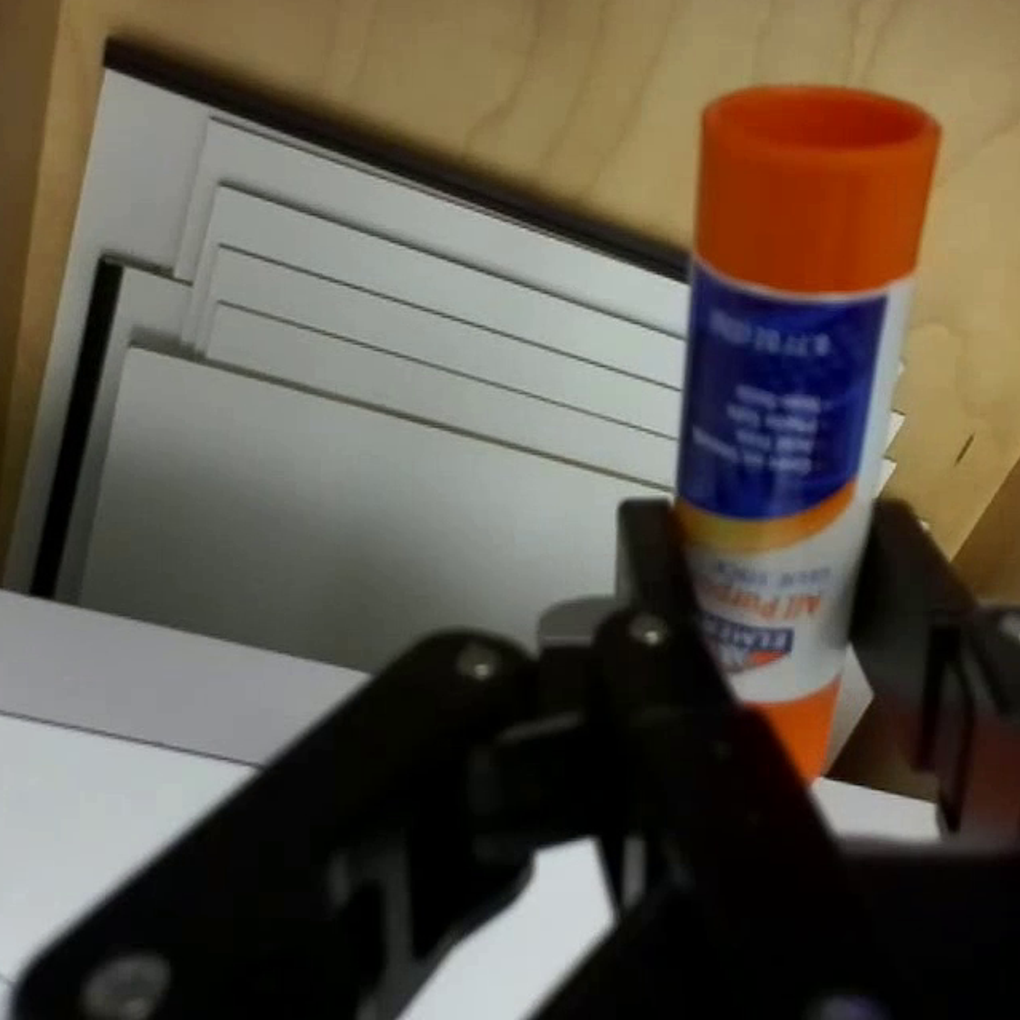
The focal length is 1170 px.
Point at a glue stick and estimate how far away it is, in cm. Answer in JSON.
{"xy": [819, 155], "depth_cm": 12.6}
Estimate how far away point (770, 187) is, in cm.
12.8
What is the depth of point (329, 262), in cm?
35.0
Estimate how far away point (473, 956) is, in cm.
30.4
